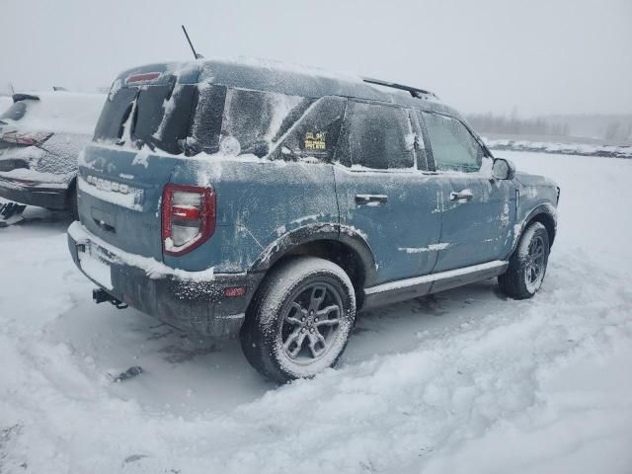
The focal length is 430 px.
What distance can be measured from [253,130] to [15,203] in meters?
5.91

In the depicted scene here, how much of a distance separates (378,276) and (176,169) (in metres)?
1.58

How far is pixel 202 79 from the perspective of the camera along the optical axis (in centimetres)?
233

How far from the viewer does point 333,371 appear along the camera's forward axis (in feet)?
9.39

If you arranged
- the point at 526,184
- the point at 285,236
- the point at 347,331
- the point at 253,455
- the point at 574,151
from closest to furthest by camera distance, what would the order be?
1. the point at 253,455
2. the point at 285,236
3. the point at 347,331
4. the point at 526,184
5. the point at 574,151

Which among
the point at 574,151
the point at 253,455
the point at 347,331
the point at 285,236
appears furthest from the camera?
the point at 574,151

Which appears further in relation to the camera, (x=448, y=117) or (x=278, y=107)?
(x=448, y=117)

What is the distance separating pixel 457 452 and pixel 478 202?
7.17 ft

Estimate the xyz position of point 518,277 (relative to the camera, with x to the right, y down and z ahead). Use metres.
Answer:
(2.08, 0.42, 4.41)

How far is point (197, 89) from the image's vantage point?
232cm

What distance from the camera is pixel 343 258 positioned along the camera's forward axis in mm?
3018

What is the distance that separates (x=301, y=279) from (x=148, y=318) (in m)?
1.66

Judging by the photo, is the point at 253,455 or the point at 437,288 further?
the point at 437,288

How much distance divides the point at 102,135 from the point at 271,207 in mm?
1519

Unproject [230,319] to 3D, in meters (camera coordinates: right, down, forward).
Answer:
(-0.48, 0.47, 2.43)

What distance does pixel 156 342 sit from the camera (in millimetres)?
3199

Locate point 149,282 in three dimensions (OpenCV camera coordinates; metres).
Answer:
(-0.91, 0.25, 2.36)

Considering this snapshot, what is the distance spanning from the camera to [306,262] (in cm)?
269

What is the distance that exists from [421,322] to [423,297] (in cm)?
66

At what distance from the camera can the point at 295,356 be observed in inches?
110

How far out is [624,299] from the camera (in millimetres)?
4520

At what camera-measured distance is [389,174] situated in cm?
303
